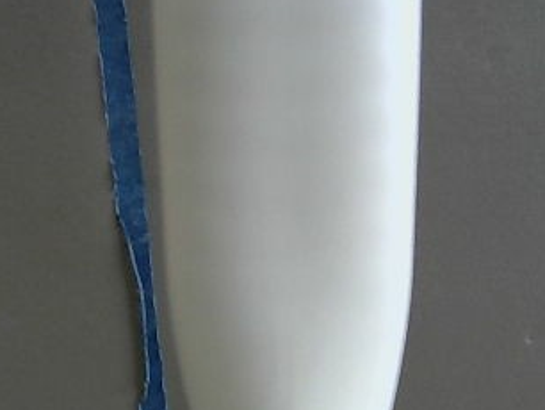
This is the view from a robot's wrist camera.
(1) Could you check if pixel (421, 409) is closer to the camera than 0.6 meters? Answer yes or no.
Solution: yes
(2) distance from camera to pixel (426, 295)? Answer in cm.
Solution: 26.6 centimeters
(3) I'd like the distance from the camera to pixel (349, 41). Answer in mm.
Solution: 114 millimeters
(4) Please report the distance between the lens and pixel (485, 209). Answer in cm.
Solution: 26.3 centimeters
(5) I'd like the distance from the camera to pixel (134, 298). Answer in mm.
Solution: 267 millimeters
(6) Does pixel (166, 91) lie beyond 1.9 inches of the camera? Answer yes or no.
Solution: yes
